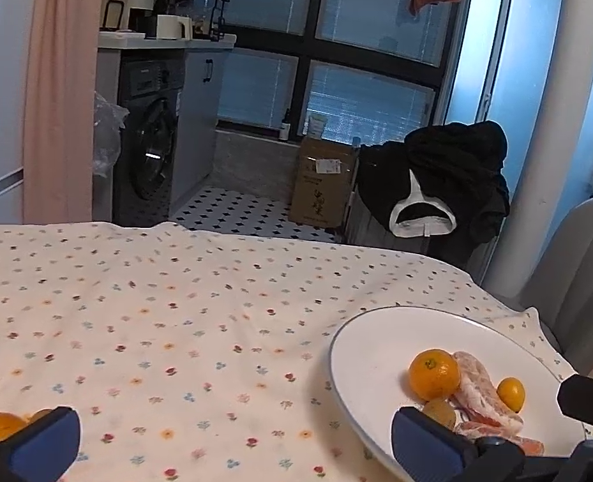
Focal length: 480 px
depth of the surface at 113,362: 12 in
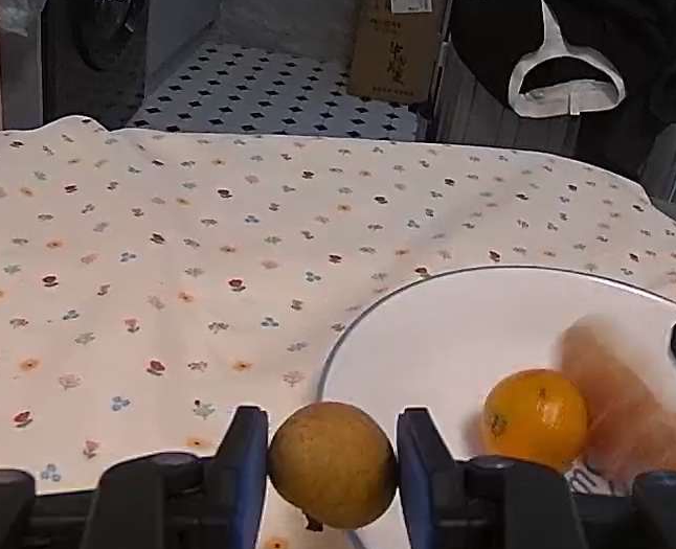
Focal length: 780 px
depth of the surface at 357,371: 11 in
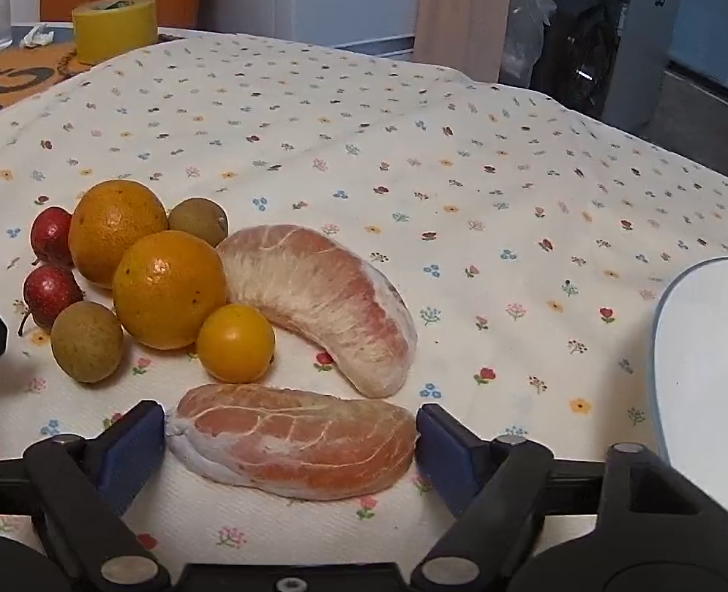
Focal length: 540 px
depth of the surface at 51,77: 15 in
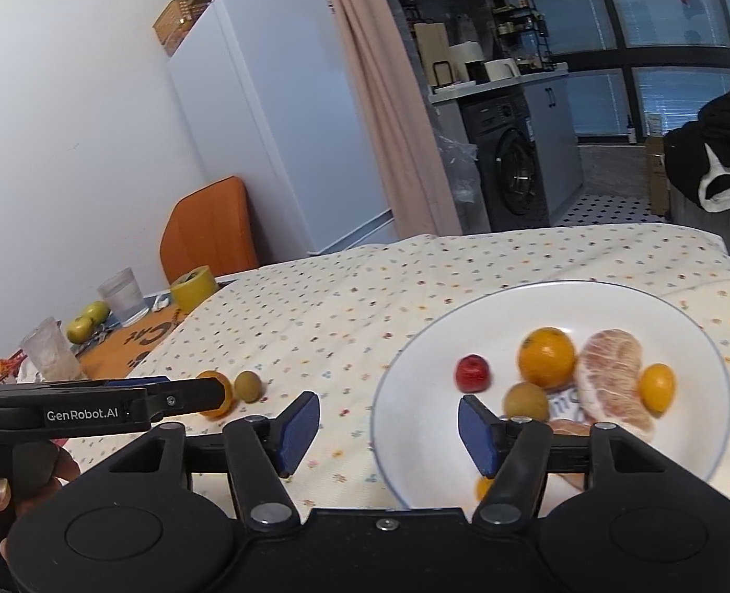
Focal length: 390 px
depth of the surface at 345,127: 44 in
